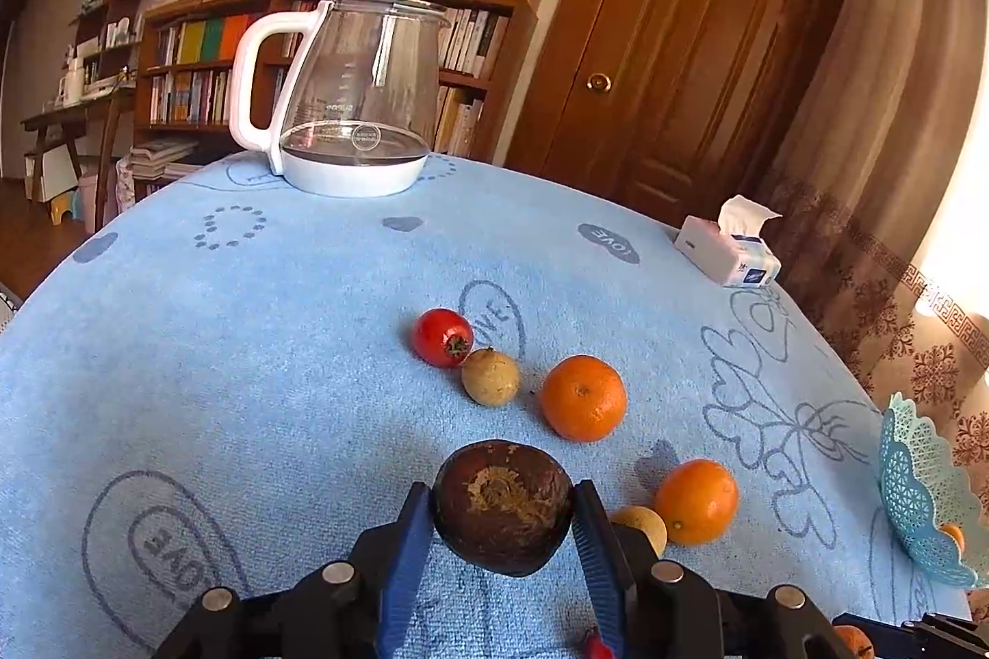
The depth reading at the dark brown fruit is 0.107m.
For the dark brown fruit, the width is 0.040m.
